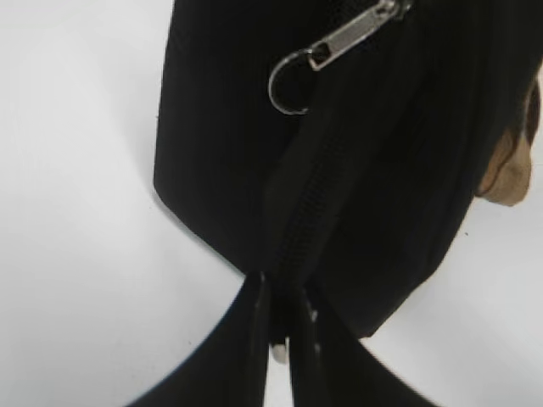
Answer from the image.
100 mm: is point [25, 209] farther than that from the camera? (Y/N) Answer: Y.
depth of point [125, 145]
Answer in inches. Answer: Around 10.0 in.
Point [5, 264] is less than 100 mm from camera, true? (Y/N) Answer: N.
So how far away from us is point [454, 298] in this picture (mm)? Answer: Around 235 mm.
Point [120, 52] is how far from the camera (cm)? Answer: Around 29.0 cm.
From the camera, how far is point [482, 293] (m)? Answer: Around 0.237 m.
